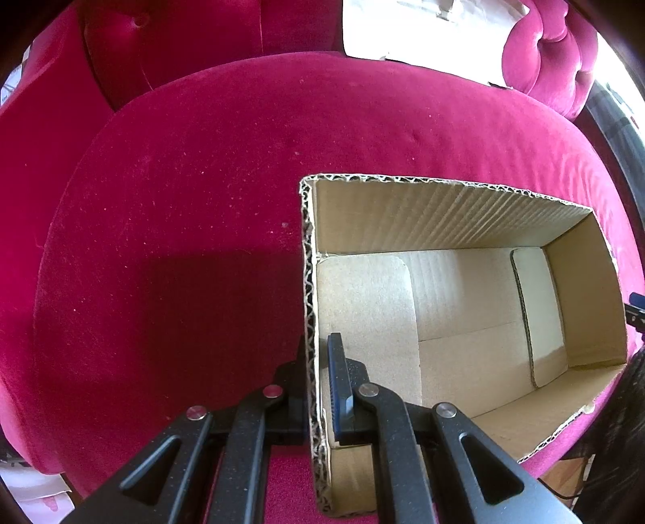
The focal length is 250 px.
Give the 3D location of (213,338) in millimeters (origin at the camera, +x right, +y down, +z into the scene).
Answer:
(-59, 34, 130)

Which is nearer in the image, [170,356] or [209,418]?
[209,418]

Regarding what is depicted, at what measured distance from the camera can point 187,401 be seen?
0.118 metres

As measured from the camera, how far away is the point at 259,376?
0.409 ft

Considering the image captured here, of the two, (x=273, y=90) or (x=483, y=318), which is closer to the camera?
(x=483, y=318)

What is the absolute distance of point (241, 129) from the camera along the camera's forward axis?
0.179m

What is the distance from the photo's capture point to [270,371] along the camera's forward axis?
12.6 centimetres

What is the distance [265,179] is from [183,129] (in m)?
0.119

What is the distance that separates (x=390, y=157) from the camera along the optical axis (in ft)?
0.559

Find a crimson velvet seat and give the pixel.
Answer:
[201, 181]

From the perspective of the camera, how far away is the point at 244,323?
13.3 centimetres

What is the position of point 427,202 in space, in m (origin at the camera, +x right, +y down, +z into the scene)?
(0.047, -0.032, 0.097)

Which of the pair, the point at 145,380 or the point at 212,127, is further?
the point at 212,127

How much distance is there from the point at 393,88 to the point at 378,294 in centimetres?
22.7

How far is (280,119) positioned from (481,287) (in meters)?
0.202

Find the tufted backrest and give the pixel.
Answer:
(552, 48)

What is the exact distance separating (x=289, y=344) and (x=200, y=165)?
150mm

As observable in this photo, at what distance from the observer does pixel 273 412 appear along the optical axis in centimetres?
7.3

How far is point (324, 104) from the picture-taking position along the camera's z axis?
0.189 metres
